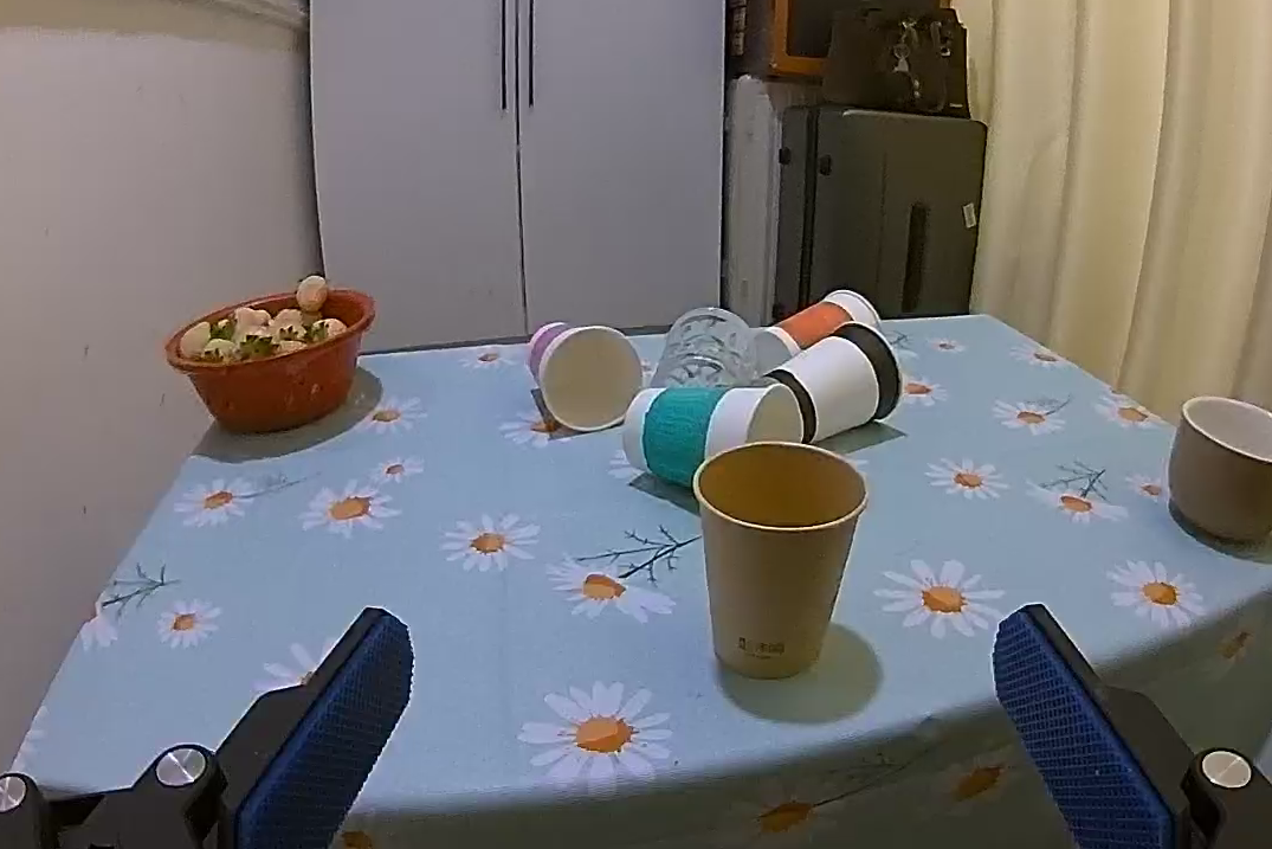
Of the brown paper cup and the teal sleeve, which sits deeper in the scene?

The teal sleeve.

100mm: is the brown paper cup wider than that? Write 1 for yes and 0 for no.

0

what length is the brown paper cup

102mm.

